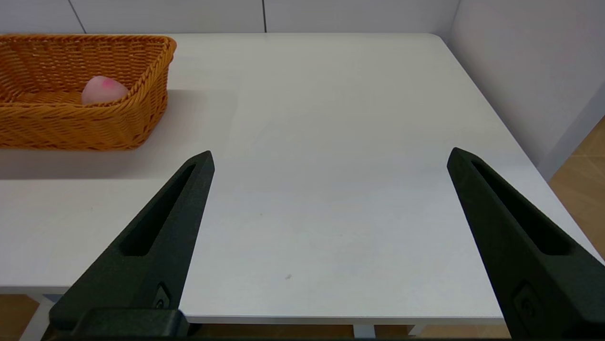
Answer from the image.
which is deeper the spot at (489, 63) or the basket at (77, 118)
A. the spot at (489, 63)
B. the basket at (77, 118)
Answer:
A. the spot at (489, 63)
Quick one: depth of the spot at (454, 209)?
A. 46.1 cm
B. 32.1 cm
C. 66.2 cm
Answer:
B. 32.1 cm
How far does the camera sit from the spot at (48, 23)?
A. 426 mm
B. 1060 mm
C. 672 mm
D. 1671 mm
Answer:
C. 672 mm
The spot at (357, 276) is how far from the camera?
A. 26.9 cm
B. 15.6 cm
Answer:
A. 26.9 cm
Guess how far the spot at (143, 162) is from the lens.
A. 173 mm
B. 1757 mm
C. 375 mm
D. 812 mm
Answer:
C. 375 mm
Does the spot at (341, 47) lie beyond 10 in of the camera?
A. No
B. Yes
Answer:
B. Yes
